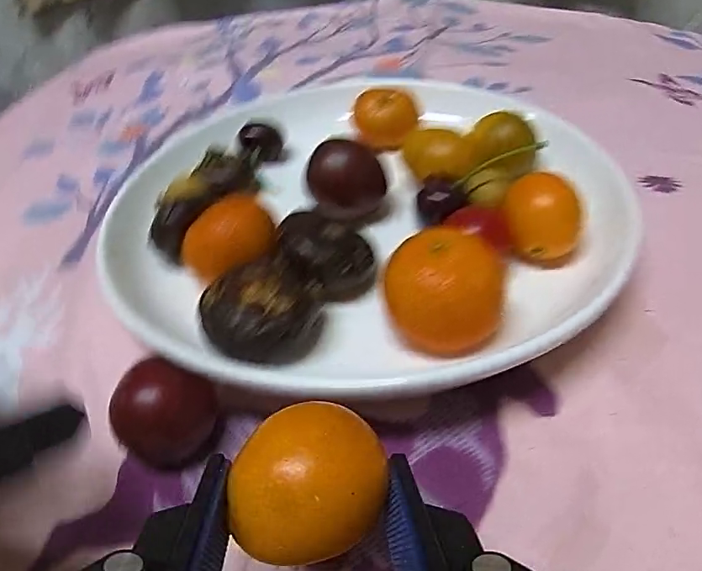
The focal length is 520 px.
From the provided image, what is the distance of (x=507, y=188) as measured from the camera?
0.226 m

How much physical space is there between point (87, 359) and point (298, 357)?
10.2 centimetres

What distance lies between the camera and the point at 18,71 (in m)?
1.021

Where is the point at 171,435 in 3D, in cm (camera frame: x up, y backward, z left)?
(-4.8, -15.7, 5.8)

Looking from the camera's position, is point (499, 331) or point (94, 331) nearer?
point (499, 331)

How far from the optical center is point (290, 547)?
9.4cm

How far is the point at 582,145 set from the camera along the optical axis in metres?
0.253

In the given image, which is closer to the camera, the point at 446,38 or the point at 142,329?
the point at 142,329

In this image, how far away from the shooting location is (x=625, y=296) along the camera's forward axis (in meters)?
0.206

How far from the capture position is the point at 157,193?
10.65 inches

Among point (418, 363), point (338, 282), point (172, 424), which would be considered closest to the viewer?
point (172, 424)

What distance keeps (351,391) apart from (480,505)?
0.185 ft

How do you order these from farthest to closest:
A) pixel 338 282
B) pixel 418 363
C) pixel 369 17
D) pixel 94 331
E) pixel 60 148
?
pixel 369 17 → pixel 60 148 → pixel 94 331 → pixel 338 282 → pixel 418 363

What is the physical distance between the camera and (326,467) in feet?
0.322

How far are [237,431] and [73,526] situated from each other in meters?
0.072

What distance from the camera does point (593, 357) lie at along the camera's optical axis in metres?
0.185

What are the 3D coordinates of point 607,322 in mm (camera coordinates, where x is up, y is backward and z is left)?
(-13, -196, -107)

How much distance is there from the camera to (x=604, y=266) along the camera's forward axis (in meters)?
0.190

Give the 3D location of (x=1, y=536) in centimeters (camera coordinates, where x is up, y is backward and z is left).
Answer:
(-9.4, -14.9, 13.4)

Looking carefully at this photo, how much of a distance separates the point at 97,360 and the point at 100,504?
0.236 feet

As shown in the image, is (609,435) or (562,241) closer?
(609,435)

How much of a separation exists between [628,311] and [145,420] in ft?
0.636

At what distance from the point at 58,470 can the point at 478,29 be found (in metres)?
0.555
